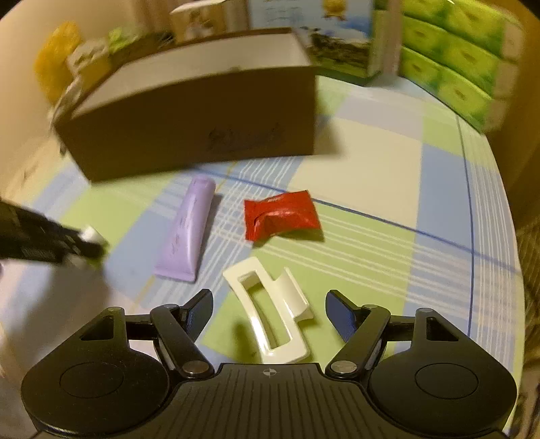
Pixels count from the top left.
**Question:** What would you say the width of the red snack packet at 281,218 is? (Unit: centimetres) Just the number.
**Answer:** 3.5

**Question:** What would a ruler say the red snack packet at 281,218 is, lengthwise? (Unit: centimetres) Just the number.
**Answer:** 6.5

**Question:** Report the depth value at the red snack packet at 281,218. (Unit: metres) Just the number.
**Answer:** 0.224

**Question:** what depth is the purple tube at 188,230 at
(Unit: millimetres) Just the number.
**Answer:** 227

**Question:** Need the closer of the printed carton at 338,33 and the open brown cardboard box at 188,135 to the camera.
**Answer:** open brown cardboard box

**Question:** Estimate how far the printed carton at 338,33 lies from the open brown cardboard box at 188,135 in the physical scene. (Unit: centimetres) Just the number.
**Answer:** 34.6

